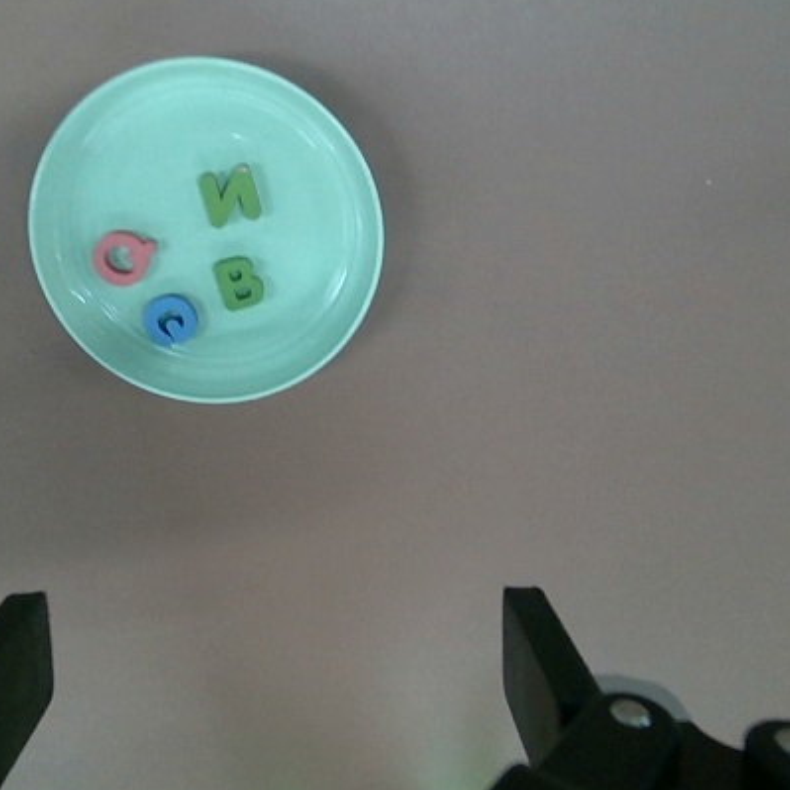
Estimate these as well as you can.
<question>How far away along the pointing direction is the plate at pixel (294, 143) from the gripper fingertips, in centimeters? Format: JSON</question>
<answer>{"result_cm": 28.1}</answer>
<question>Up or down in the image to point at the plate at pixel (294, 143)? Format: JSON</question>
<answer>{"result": "up"}</answer>
